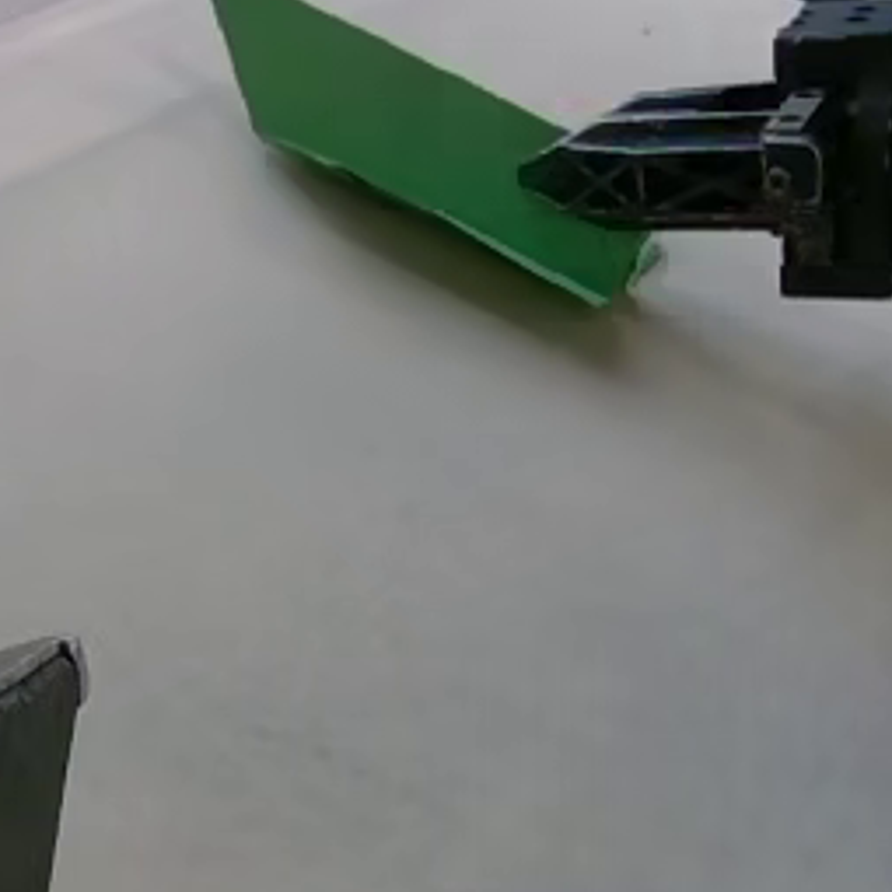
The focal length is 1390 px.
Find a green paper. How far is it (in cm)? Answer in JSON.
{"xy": [341, 96], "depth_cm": 34.1}
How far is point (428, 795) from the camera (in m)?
0.223
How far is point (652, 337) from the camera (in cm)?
35.1
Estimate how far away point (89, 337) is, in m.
0.281
